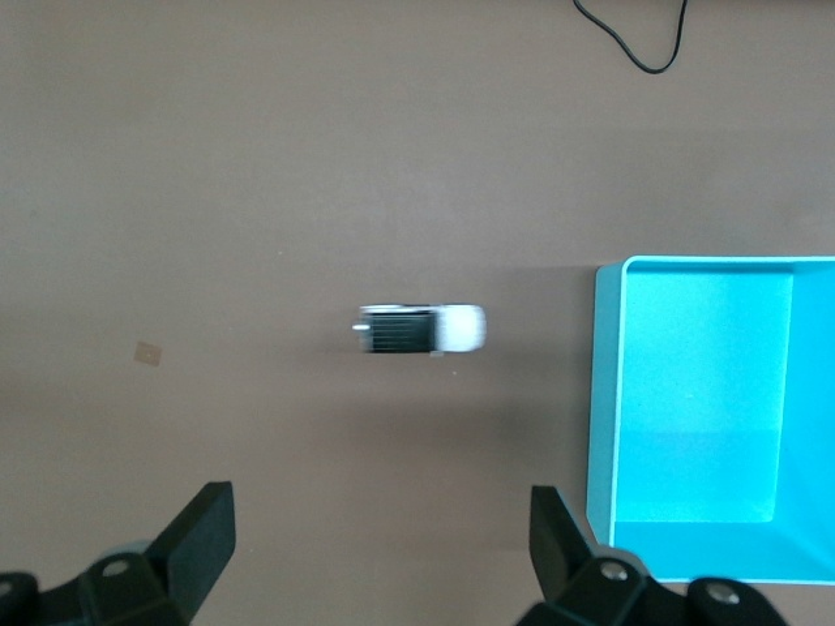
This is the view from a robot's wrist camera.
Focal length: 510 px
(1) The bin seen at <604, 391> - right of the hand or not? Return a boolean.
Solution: True
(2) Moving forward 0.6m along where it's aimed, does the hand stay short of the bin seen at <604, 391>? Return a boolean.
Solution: False
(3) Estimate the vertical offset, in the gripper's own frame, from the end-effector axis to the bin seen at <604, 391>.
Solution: Down: 0.062m
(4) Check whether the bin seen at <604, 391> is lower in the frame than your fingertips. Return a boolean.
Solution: False
